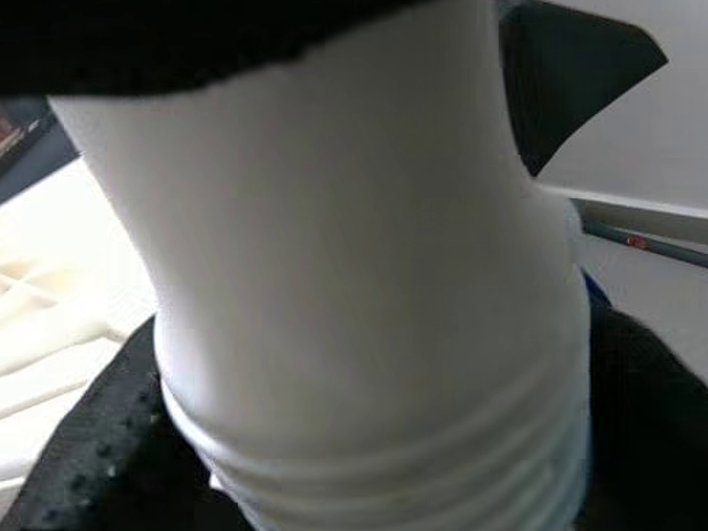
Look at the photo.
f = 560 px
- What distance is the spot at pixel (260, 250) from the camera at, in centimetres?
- 5.4 cm
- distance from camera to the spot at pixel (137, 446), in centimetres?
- 6.1 cm
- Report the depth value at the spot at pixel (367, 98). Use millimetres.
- 48 mm
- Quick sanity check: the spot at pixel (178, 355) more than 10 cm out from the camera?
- No
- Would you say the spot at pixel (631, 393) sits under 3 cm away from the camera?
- No
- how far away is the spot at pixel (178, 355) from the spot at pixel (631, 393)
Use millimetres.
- 52 mm
